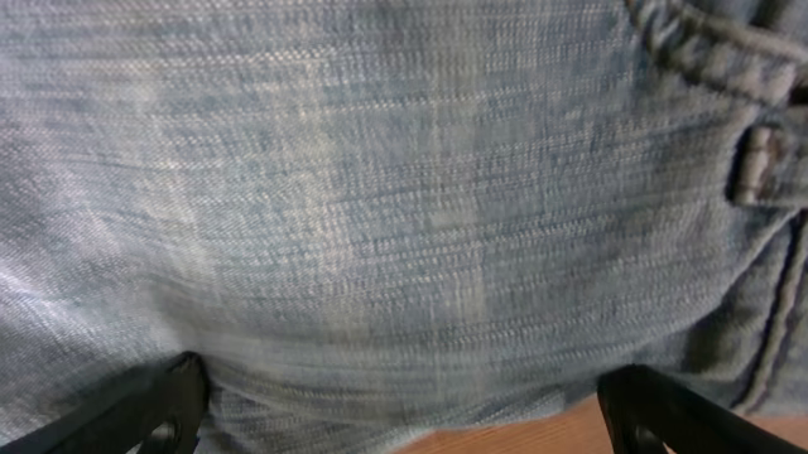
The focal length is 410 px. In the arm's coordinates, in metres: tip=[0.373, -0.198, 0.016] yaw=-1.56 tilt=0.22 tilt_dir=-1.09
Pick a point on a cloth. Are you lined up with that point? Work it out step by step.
Cloth: pixel (380, 197)
Going straight down, the gripper lands at: (400, 372)
Gap right in the picture: about -0.005 m
Gap up in the picture: about 0.043 m
Picture right, in the arm's axes = (cos(yaw), sin(yaw)) = (cos(-1.56), sin(-1.56)) = (0.011, -1.000)
Picture up, in the arm's axes = (-sin(yaw), cos(yaw)) = (1.000, 0.011)
Move = gap right * picture right + gap up * picture up = -0.005 * (0.011, -1.000) + 0.043 * (1.000, 0.011) = (0.043, 0.005) m
New position = tip + move = (0.373, -0.198) + (0.043, 0.005) = (0.416, -0.193) m
Length of the move = sqrt(0.043^2 + 0.005^2) = 0.043 m
Lined up (within 0.02 m)? 0.043 >= 0.02, so no
